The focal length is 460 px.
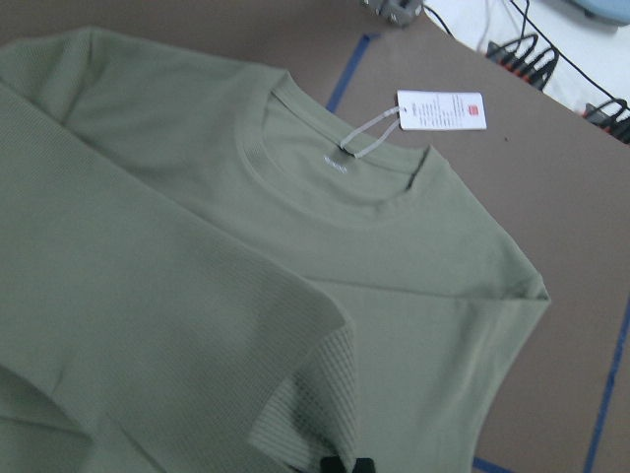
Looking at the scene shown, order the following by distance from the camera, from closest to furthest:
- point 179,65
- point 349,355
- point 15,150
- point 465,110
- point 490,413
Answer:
1. point 349,355
2. point 15,150
3. point 179,65
4. point 490,413
5. point 465,110

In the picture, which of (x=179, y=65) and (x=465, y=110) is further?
(x=465, y=110)

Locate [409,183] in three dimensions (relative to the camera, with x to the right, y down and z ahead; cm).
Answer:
(9.3, -5.5, 45.1)

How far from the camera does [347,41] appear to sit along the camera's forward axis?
455 mm

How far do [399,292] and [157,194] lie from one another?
22.9 cm

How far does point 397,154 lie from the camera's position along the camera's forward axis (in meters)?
0.452

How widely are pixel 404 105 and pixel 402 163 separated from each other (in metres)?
0.060

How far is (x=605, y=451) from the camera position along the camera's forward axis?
46.7 cm

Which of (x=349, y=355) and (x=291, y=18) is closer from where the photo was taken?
(x=349, y=355)

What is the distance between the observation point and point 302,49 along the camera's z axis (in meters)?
0.439

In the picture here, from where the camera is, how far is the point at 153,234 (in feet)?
1.146

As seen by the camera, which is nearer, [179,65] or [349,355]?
[349,355]

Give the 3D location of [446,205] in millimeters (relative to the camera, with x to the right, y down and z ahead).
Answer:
(131, -34, 459)

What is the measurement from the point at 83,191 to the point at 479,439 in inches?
16.08

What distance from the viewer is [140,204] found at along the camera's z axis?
1.173 feet

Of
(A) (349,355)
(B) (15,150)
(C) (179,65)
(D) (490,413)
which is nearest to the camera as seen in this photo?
(A) (349,355)

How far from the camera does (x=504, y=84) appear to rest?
50.5 cm

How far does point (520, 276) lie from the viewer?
471 millimetres

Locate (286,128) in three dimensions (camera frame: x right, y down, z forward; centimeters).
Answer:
(-2.6, -10.2, 42.1)

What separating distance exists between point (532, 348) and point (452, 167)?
200 millimetres

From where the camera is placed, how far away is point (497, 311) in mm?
456

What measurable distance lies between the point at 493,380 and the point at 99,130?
1.377ft

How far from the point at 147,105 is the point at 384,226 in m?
0.236
